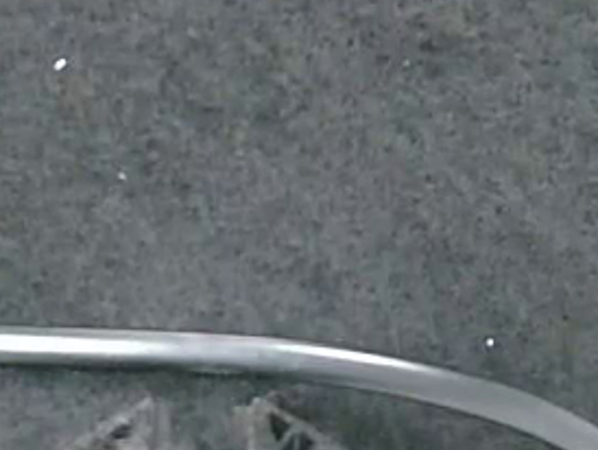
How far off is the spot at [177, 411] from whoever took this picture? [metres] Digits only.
0.133
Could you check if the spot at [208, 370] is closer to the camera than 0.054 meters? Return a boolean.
false
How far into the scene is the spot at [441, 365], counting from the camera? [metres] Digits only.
0.146
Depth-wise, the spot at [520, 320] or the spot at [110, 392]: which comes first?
spot at [110, 392]
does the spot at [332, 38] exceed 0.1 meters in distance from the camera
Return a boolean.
true
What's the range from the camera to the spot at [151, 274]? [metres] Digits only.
0.132
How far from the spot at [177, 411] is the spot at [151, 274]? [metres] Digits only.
0.019
